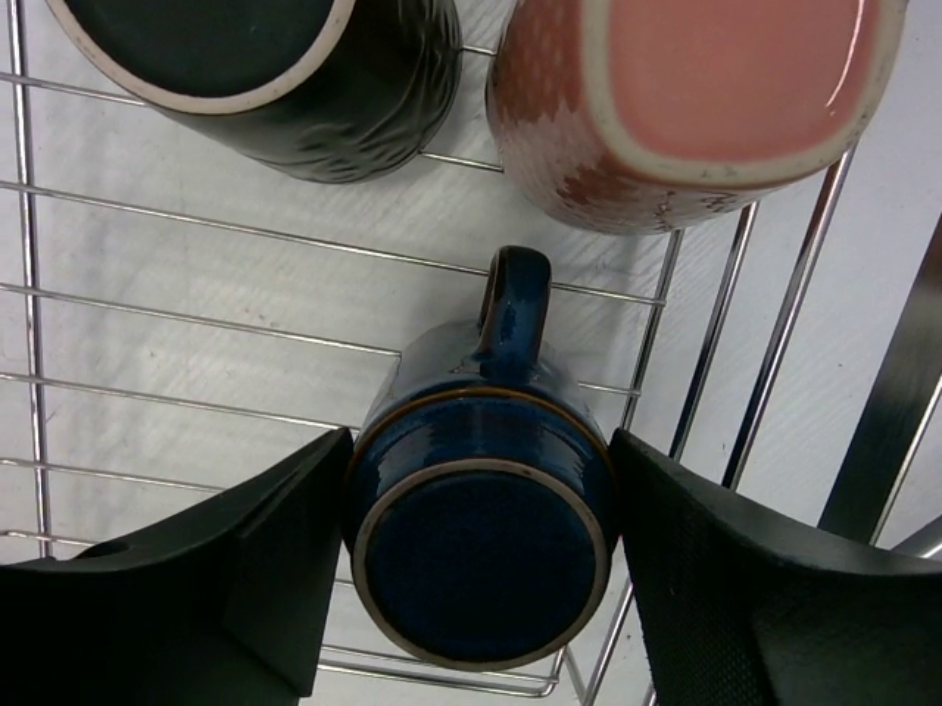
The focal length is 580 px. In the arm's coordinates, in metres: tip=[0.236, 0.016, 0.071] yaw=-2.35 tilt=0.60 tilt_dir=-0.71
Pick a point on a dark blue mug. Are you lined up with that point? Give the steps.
Dark blue mug: pixel (479, 546)
Going straight down, the gripper lands at: (477, 431)
Offset right in the picture ≈ 0.003 m
Offset up in the picture ≈ -0.003 m
Picture right, in the arm's axes = (cos(yaw), sin(yaw)) = (cos(-2.35), sin(-2.35)) = (-0.703, -0.711)
Picture up, in the arm's axes = (-sin(yaw), cos(yaw)) = (0.711, -0.703)
Move = offset right × picture right + offset up × picture up = 0.003 × (-0.703, -0.711) + (-0.003) × (0.711, -0.703) = (-0.004, 0.000) m
Goal = tip + move = (0.236, 0.016) + (-0.004, 0.000) = (0.232, 0.016) m
Distance to move = √((-0.004)² + 0.000²) = 0.004 m
Lined up (within 0.02 m)? 0.004 < 0.02, so yes
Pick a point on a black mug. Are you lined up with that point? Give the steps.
Black mug: pixel (296, 75)
Going straight down, the gripper lands at: (477, 431)
Offset right in the picture ≈ -0.024 m
Offset up in the picture ≈ 0.075 m
Picture right, in the arm's axes = (cos(yaw), sin(yaw)) = (cos(-2.35), sin(-2.35)) = (-0.703, -0.711)
Picture up, in the arm's axes = (-sin(yaw), cos(yaw)) = (0.711, -0.703)
Move = offset right × picture right + offset up × picture up = -0.024 × (-0.703, -0.711) + 0.075 × (0.711, -0.703) = (0.070, -0.036) m
Goal = tip + move = (0.236, 0.016) + (0.070, -0.036) = (0.306, -0.020) m
Distance to move = √(0.070² + (-0.036)²) = 0.079 m
Lined up (within 0.02 m)? 0.079 ≥ 0.02, so no
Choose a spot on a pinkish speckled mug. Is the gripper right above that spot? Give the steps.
Pinkish speckled mug: pixel (692, 103)
Going straight down, the gripper lands at: (477, 431)
Offset right in the picture ≈ 0.033 m
Offset up in the picture ≈ 0.071 m
Picture right, in the arm's axes = (cos(yaw), sin(yaw)) = (cos(-2.35), sin(-2.35)) = (-0.703, -0.711)
Picture up, in the arm's axes = (-sin(yaw), cos(yaw)) = (0.711, -0.703)
Move = offset right × picture right + offset up × picture up = 0.033 × (-0.703, -0.711) + 0.071 × (0.711, -0.703) = (0.027, -0.073) m
Goal = tip + move = (0.236, 0.016) + (0.027, -0.073) = (0.263, -0.057) m
Distance to move = √(0.027² + (-0.073)²) = 0.078 m
Lined up (within 0.02 m)? 0.078 ≥ 0.02, so no
